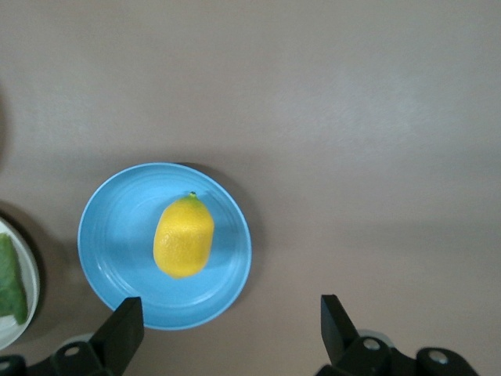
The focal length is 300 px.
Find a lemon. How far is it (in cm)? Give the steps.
Position in the image: (184, 236)
Opposite edges: (174, 278), (194, 193)
Size in pixels = √((194 - 174)² + (278 - 193)²) = 87 px
Actual size ≈ 9.1 cm
Depth = focal length × actual size / size in pixels = 300 × 9.1 / 87 = 31.4 cm
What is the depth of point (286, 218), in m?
0.36
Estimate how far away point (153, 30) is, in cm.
33.2
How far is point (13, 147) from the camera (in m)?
0.36
